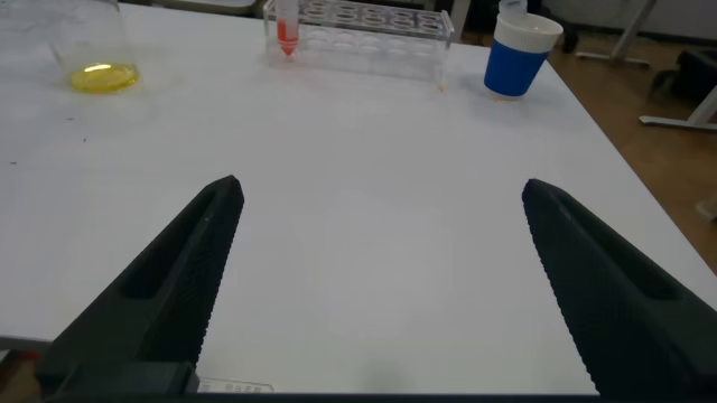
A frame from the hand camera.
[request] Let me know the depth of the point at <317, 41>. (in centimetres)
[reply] 51.2
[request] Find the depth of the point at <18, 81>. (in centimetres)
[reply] 41.7
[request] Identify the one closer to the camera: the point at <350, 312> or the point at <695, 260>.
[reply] point at <350, 312>
